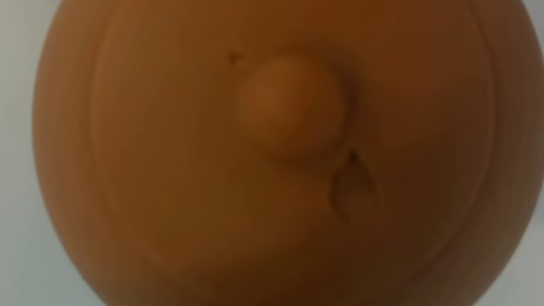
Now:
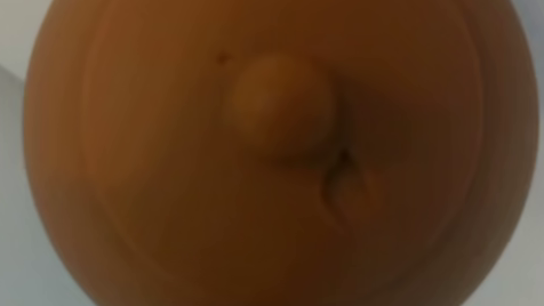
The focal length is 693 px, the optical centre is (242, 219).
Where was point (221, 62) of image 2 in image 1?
moved
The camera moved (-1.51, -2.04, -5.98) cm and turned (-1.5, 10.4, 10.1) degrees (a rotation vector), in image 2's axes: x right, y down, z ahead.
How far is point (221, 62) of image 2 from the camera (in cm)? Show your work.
Match in image 1: it moved, so can't triangulate
Estimated depth ≈ 9.0 cm
